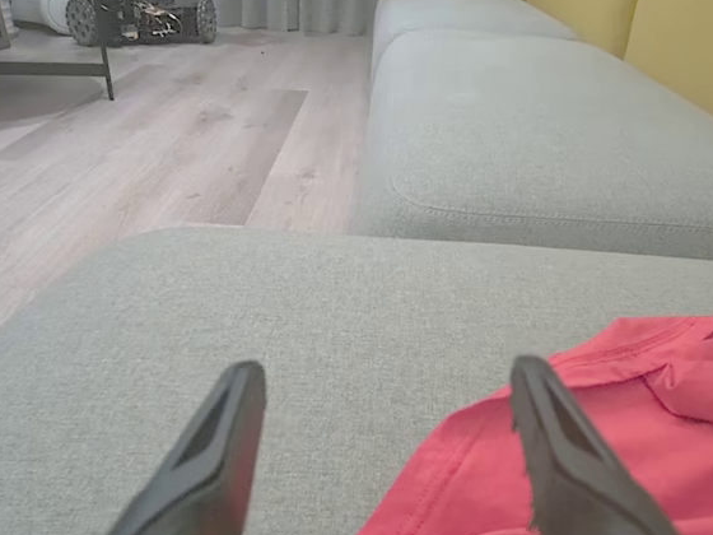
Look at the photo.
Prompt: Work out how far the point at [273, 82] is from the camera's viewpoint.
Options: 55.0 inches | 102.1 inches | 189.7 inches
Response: 102.1 inches

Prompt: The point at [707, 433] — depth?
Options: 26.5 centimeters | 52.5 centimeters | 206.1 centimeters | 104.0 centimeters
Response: 26.5 centimeters

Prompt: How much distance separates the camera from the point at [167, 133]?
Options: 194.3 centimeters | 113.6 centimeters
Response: 194.3 centimeters

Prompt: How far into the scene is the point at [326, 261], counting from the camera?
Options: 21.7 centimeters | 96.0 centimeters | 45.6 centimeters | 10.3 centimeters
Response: 45.6 centimeters

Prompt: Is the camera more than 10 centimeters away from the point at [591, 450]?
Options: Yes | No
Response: No

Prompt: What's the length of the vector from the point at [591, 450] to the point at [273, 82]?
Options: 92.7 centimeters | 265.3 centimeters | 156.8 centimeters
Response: 265.3 centimeters

